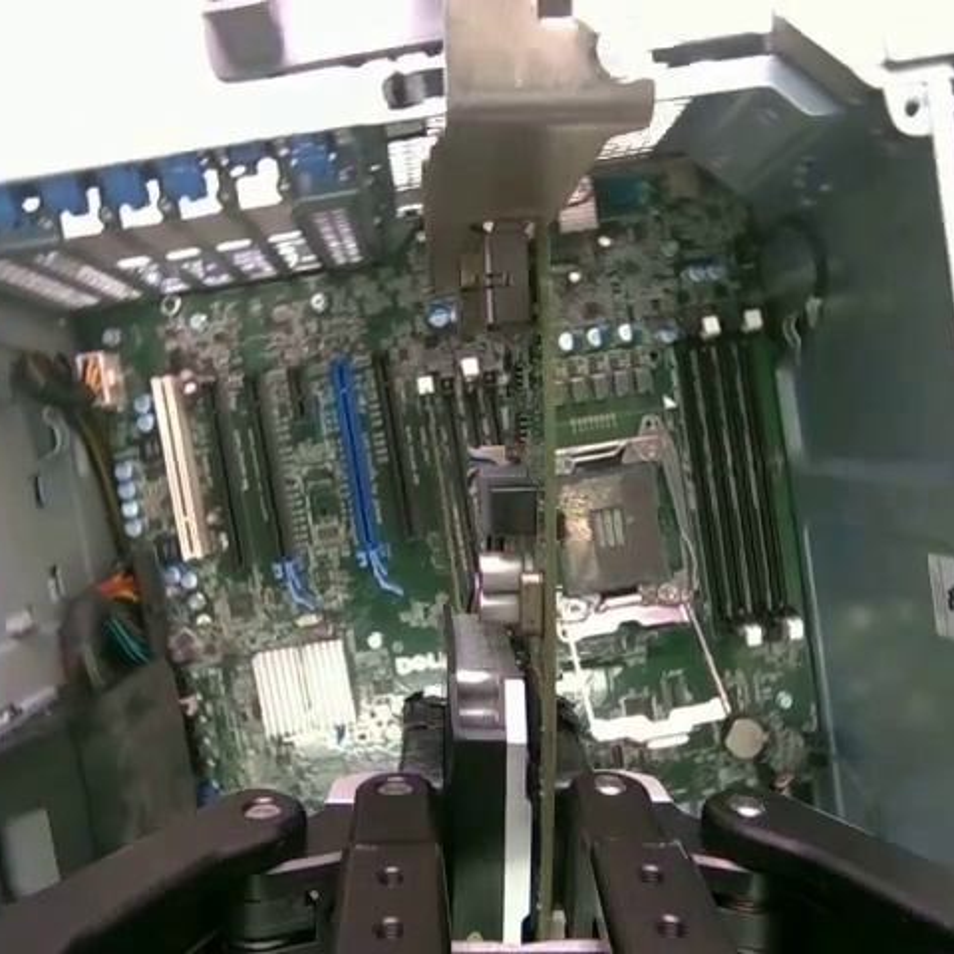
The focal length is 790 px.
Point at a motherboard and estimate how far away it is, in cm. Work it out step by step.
Pixel: (317, 428)
Edge pixels: (168, 602), (781, 458)
Size in the image = sqrt((781 - 168)**2 + (602 - 458)**2) = 630 px
Physical size ~ 30.5 cm
Depth = focal length * physical size / size in the image = 790 * 30.5 / 630 = 38.2 cm
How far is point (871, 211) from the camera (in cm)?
27.2
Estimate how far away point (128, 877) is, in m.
0.08
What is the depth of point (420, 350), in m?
0.38
